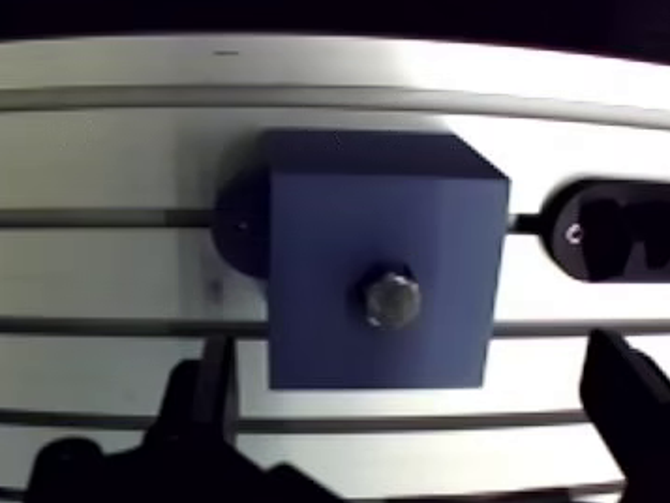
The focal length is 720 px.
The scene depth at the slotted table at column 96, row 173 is 281 millimetres.
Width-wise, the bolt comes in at 18 millimetres.
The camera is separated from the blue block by 223 millimetres.
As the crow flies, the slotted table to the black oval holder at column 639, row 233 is 218 millimetres.
